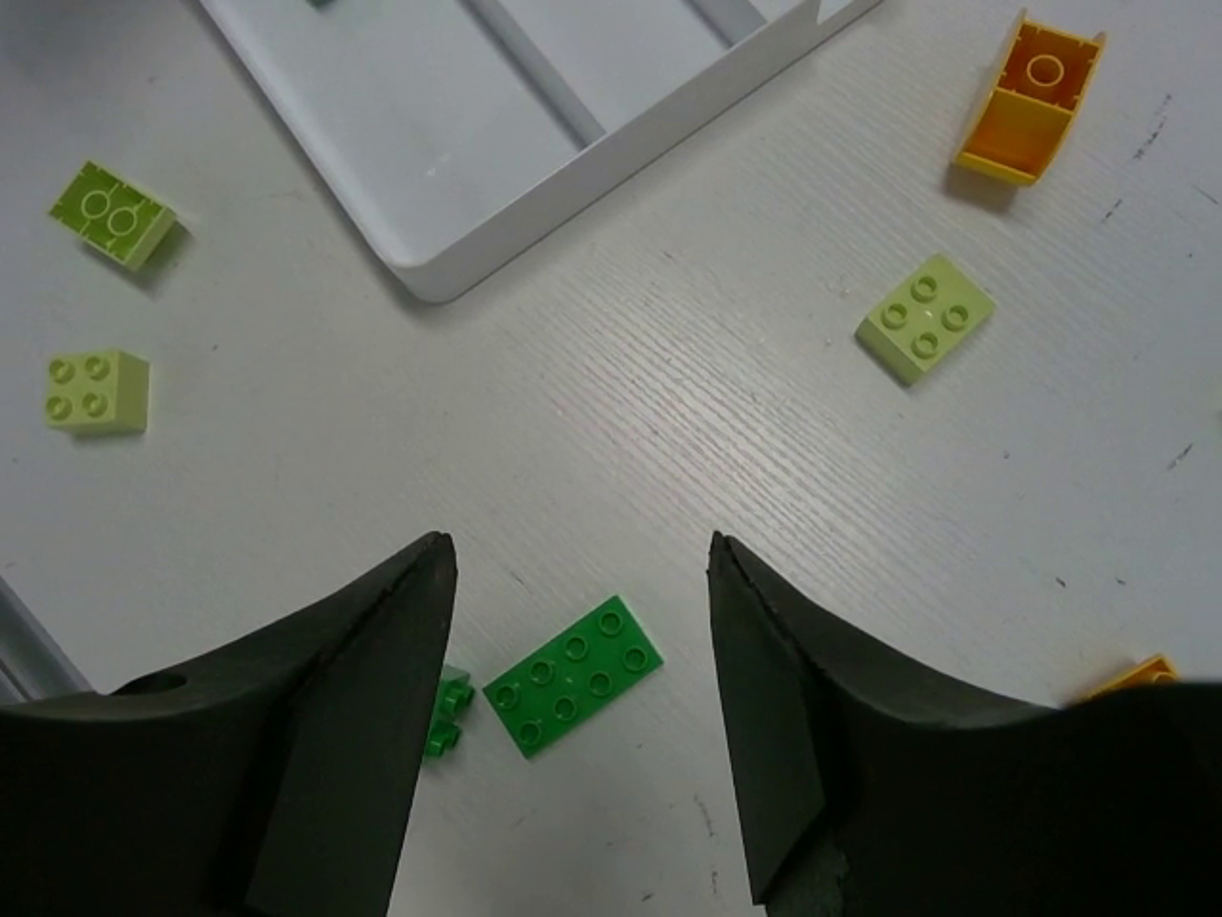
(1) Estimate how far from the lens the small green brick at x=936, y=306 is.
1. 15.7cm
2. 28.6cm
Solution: 2. 28.6cm
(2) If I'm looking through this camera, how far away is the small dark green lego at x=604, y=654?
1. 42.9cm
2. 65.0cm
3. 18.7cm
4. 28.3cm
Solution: 4. 28.3cm
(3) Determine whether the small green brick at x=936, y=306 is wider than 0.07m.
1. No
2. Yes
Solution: 1. No
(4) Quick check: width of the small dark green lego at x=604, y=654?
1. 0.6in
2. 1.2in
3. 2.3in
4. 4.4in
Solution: 2. 1.2in
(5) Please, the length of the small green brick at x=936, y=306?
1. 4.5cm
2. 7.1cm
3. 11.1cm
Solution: 1. 4.5cm
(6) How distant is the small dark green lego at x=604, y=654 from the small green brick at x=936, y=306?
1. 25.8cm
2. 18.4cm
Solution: 2. 18.4cm
